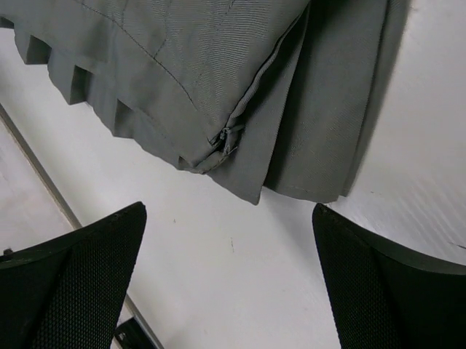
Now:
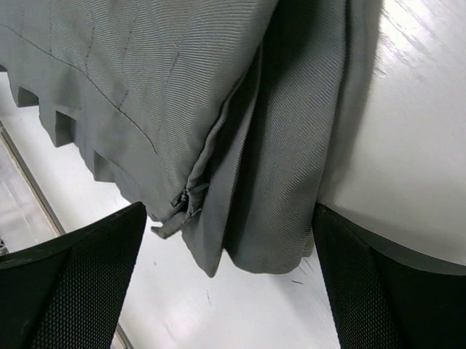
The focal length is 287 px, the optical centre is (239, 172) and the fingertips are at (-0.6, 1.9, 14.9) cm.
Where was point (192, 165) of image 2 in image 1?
[236, 103]
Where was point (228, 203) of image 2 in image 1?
[275, 133]
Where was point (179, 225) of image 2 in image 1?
[216, 163]
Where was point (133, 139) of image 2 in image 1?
[166, 87]
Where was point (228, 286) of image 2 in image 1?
[255, 229]
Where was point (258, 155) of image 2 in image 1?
[300, 90]
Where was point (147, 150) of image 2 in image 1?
[181, 97]
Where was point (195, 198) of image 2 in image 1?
[233, 137]
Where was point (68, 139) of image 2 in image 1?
[81, 98]
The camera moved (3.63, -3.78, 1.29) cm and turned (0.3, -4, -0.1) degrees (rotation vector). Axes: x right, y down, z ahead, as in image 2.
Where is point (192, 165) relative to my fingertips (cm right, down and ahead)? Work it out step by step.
Match in image 1: (236, 103)
Lens distortion: small
Without the rotation = (236, 103) rotated by (-0.3, 4, 0.1) degrees = (256, 104)
Parallax in x = 256 - 192 = 64 px
Pixels from centre = 256 - 239 = 17 px
Depth = (focal length · move right - pixels from centre · move ahead) / parallax = (287 · 3.63 - 17 · 1.29) / 64 = (1041.81 - 21.93) / 64 = 1019.88 / 64 = 15.9 cm
Right of the camera = (x - centre x) · depth / focal length = (192 - 239) · 15.9 / 287 = -2.6 cm
Down from the camera = (y - centre y) · depth / focal length = (165 - 172) · 15.9 / 287 = -0.4 cm
Offset = (right, down, depth) - fingertips = (-2.6, -0.4, 15.9) - (-0.6, 1.9, 14.9) = (-2.0, -2.3, 1.0) cm
Would the fingertips close on that exact spot? no
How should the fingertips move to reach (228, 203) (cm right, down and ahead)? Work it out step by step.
Match in image 1: (275, 133)
Lens distortion: small
Without the rotation = (275, 133) rotated by (-0.3, 4, 0.1) degrees = (296, 134)
Parallax in y = 134 - 203 = -69 px
Pixels from centre = 134 - 172 = -38 px
Depth = (focal length · move down - pixels from centre · move ahead) / parallax = (287 · (-3.78) - (-38) · 1.29) / (-69) = (-1084.86 - (-49.02)) / (-69) = -1035.84 / (-69) = 15.0 cm
Right of the camera = (x - centre x) · depth / focal length = (228 - 239) · 15.0 / 287 = -0.6 cm
Down from the camera = (y - centre y) · depth / focal length = (203 - 172) · 15.0 / 287 = 1.6 cm
Offset = (right, down, depth) - fingertips = (-0.6, 1.6, 15.0) - (-0.6, 1.9, 14.9) = (0.0, -0.3, 0.1) cm
Would the fingertips close on that exact spot? yes
